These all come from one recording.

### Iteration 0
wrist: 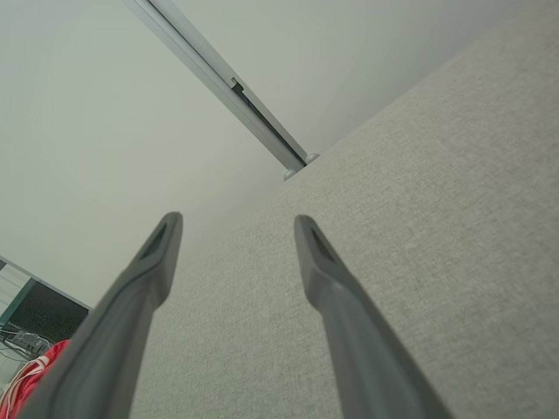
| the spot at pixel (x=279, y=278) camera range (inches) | 11.1 |
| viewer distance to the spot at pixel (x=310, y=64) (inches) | 23.6 |
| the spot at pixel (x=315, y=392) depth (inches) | 7.5 |
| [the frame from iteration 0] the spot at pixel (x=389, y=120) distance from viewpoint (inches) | 14.1 |

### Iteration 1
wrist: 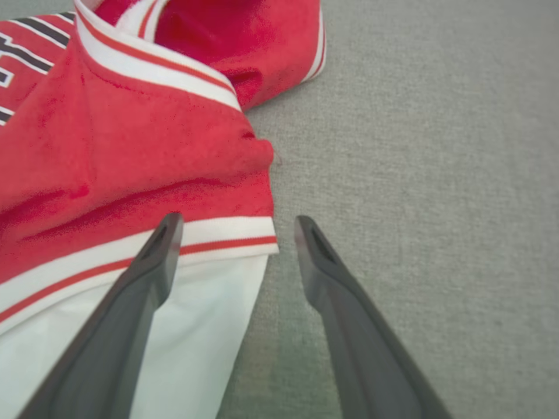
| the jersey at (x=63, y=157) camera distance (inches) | 4.2 |

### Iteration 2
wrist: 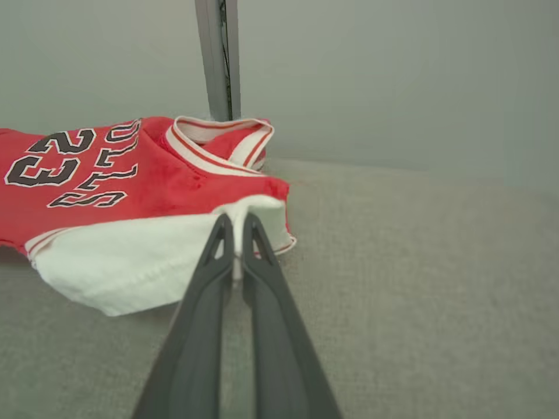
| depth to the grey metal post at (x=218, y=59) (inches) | 18.4 |
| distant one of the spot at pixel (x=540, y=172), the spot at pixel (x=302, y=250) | spot at pixel (x=540, y=172) |
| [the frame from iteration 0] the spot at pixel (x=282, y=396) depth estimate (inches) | 8.0 |
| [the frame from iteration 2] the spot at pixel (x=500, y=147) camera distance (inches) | 21.6 |

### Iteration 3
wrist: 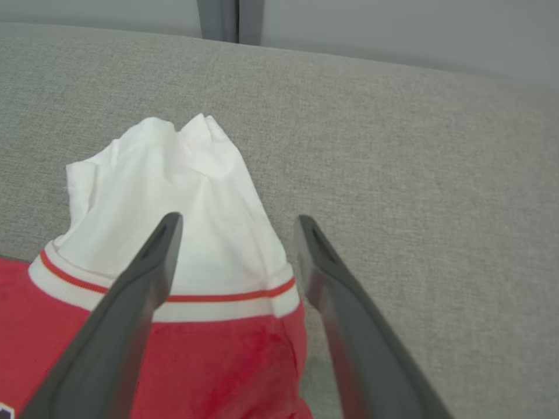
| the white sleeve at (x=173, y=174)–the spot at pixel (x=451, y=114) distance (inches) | 7.9 |
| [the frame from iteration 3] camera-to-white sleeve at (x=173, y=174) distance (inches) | 6.1 |
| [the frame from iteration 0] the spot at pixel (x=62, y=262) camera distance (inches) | 35.7 |
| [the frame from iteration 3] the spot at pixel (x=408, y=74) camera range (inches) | 9.2 |
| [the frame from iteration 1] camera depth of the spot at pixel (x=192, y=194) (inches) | 4.9 |
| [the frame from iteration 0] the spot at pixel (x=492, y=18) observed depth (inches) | 22.2 |
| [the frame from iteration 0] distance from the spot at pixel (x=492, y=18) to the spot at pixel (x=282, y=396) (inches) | 28.7 |
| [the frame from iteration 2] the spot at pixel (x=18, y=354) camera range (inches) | 6.2 |
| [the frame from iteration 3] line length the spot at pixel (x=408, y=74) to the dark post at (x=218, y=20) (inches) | 14.6 |
